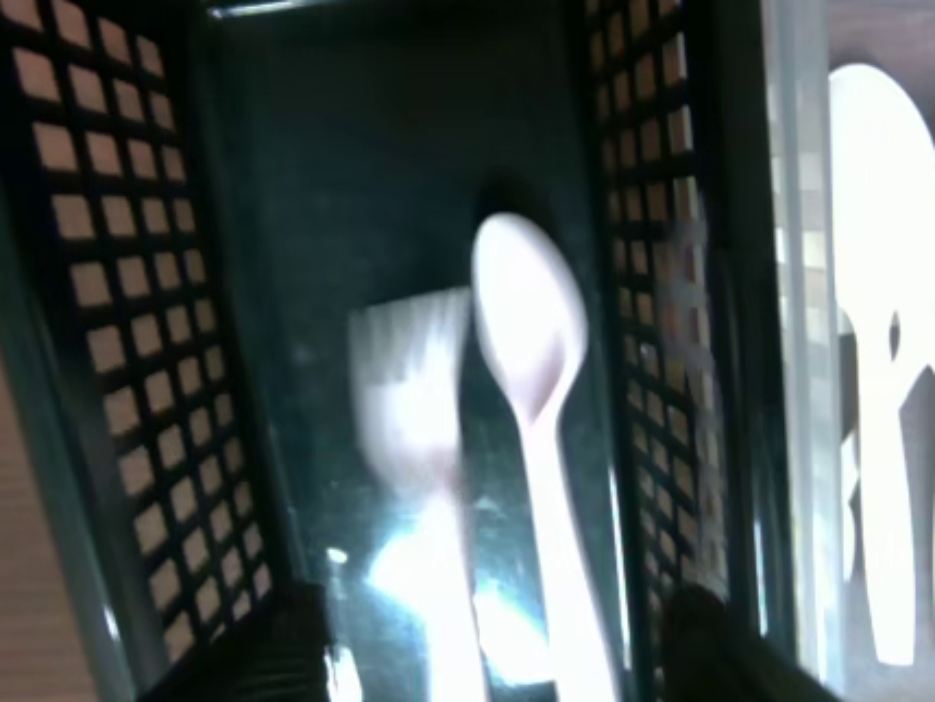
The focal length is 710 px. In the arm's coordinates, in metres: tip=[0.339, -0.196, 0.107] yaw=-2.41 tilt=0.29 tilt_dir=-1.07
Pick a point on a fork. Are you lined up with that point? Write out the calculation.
Fork: at (408, 332)
Where the gripper would land: (455, 421)
Gap right in the image ≈ -0.013 m
Gap up in the image ≈ 0.026 m
Image right, in the arm's axes = (cos(yaw), sin(yaw)) = (cos(-2.41), sin(-2.41)) = (-0.744, -0.668)
Image up, in the arm's axes = (-sin(yaw), cos(yaw)) = (0.668, -0.744)
Move = gap right × image right + gap up × image up = -0.013 × (-0.744, -0.668) + 0.026 × (0.668, -0.744) = (0.027, -0.011) m
Target = tip + move = (0.339, -0.196) + (0.027, -0.011) = (0.366, -0.207) m
Length of the move = √(0.027² + (-0.011)²) = 0.029 m
Lined up (within 0.02 m)? 0.029 ≥ 0.02, so no
